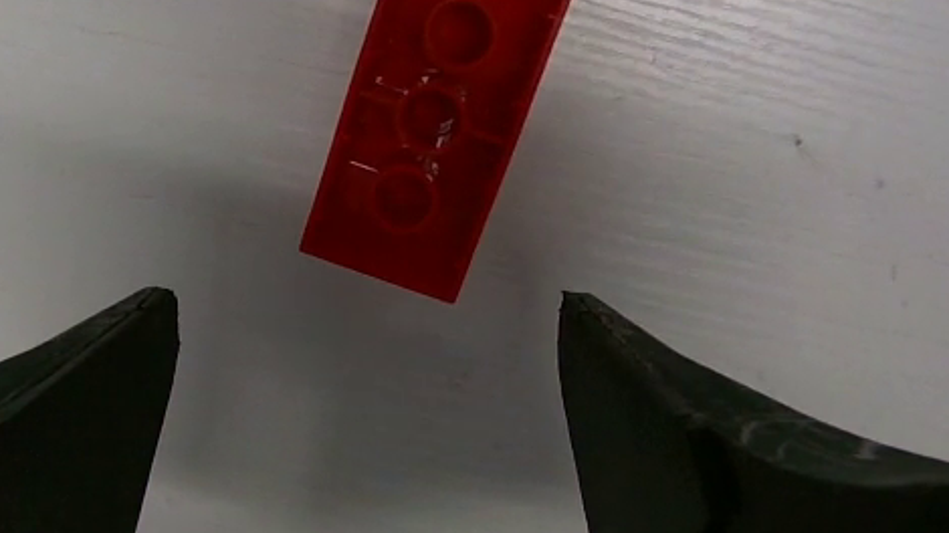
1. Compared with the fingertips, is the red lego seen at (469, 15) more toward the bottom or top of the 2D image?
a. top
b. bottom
a. top
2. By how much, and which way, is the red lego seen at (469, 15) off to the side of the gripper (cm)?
1.8cm to the right
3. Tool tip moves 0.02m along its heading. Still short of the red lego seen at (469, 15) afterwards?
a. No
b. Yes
b. Yes
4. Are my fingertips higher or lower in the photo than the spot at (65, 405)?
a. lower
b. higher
b. higher
